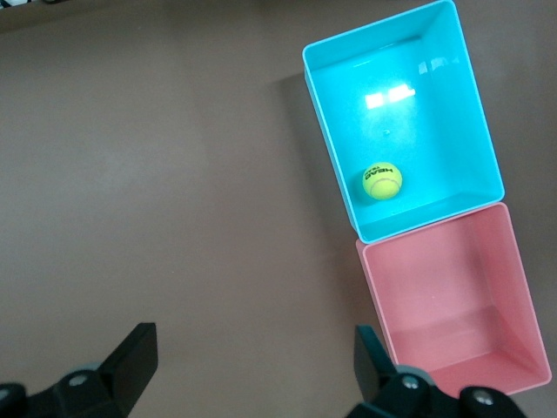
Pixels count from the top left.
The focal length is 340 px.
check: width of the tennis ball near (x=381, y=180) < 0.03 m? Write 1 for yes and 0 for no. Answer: 0
